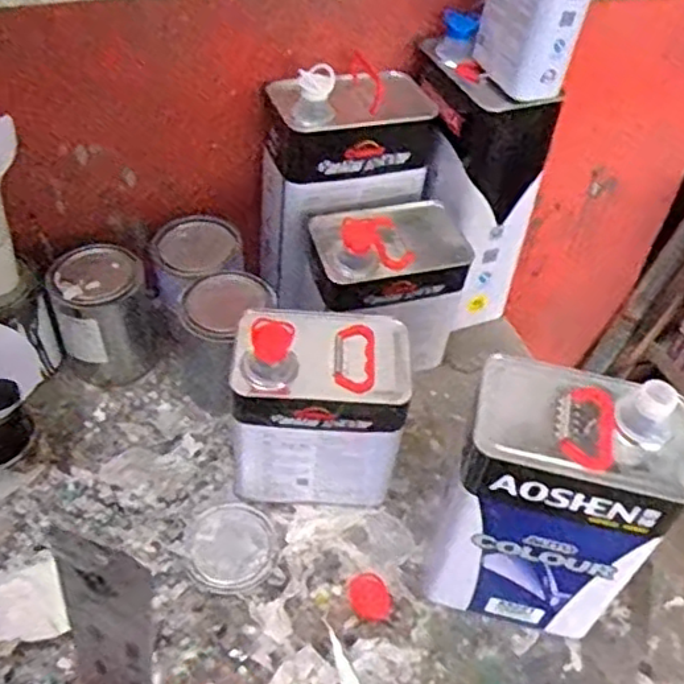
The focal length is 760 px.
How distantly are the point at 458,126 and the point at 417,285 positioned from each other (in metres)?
0.186

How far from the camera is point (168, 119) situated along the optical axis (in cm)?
87.3

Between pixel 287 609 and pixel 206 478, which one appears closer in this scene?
pixel 287 609

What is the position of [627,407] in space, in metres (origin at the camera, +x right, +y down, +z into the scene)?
(0.227, 0.052, 0.611)

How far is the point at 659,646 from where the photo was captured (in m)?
0.752

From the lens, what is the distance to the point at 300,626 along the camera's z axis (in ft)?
2.372

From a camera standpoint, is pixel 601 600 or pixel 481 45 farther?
pixel 481 45

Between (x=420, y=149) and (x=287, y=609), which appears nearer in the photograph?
(x=287, y=609)

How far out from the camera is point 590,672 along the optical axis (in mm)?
736

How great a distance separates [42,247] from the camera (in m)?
0.846

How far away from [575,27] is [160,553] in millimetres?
657

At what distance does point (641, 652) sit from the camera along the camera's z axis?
0.748 m

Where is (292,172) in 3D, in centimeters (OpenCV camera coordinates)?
(-5.5, -18.8, 83.9)

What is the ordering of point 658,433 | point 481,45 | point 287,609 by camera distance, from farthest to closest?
point 481,45, point 287,609, point 658,433

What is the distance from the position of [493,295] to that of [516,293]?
0.149 m

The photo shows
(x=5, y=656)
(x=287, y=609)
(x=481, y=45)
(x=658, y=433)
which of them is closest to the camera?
(x=658, y=433)

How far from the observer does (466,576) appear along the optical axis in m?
0.726

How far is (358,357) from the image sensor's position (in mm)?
718

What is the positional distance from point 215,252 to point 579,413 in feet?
1.587

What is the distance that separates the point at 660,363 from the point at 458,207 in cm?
53.5

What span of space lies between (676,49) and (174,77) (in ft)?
1.896

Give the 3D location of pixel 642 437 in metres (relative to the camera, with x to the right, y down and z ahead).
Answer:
(0.236, 0.075, 0.604)

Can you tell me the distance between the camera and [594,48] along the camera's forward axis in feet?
2.697
